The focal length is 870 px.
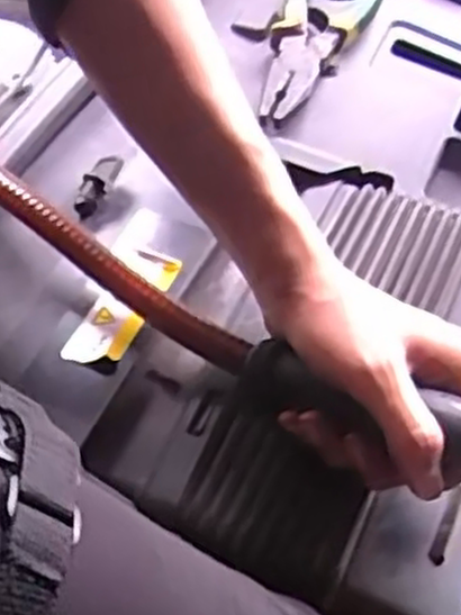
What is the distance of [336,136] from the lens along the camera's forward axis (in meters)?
0.531

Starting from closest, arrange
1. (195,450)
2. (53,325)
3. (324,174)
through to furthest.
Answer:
(195,450) < (53,325) < (324,174)

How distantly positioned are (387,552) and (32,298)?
225 mm

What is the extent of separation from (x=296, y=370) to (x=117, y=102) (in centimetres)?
15.3

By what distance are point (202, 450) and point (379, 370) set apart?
0.330 feet

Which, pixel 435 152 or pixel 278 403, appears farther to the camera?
pixel 435 152

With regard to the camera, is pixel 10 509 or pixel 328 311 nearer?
pixel 10 509

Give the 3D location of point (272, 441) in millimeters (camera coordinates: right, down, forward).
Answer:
(19, 62, 405)

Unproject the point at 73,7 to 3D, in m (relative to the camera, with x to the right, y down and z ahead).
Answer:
(-0.073, -0.140, 0.397)

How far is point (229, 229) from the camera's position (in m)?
0.405

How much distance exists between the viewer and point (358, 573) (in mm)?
385

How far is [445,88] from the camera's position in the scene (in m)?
0.572

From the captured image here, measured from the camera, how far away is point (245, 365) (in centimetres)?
40.9

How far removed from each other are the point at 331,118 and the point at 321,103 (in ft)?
0.047

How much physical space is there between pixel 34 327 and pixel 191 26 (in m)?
0.178

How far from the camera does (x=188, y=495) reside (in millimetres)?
400

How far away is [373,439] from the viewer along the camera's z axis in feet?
1.209

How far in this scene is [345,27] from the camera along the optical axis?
57.7cm

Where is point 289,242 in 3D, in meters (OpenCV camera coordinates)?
(0.026, -0.029, 0.392)

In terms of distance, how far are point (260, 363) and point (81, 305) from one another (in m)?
0.115

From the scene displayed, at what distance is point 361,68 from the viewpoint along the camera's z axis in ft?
1.895

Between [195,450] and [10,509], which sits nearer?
[10,509]

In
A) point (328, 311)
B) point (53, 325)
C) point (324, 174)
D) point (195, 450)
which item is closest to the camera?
point (328, 311)
